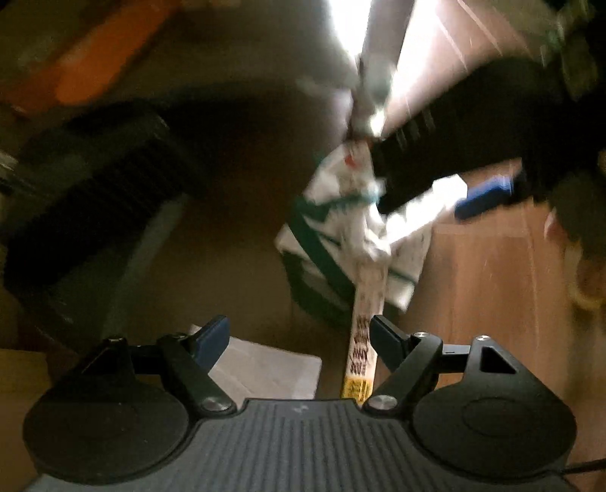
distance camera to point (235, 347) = 0.27 metres.
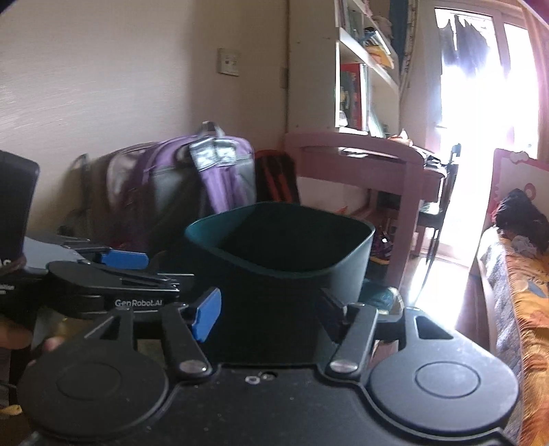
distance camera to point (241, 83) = 0.70 metres.
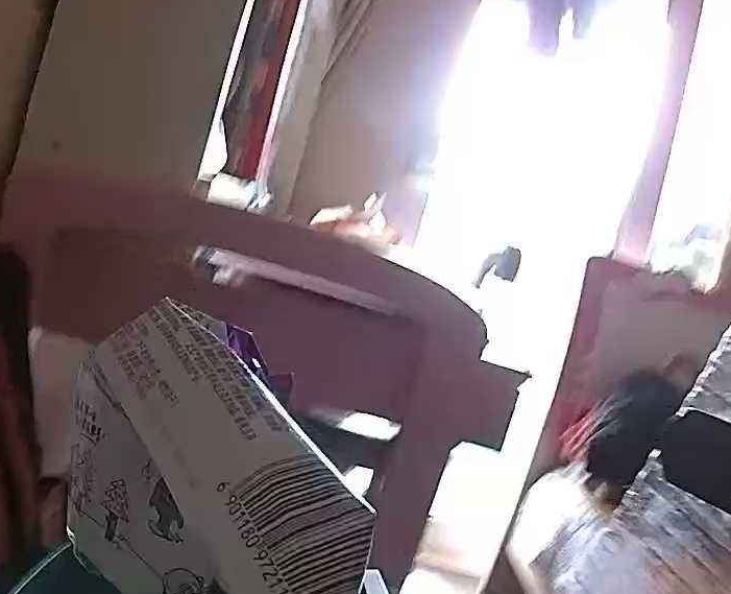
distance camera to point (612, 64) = 2.12 metres.
